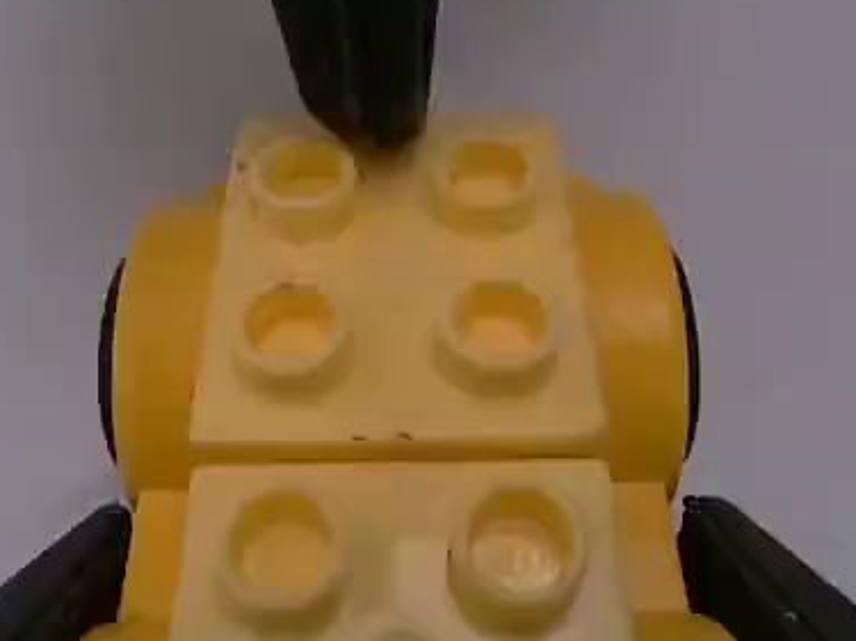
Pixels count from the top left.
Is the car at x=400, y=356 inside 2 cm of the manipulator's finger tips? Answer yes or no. No.
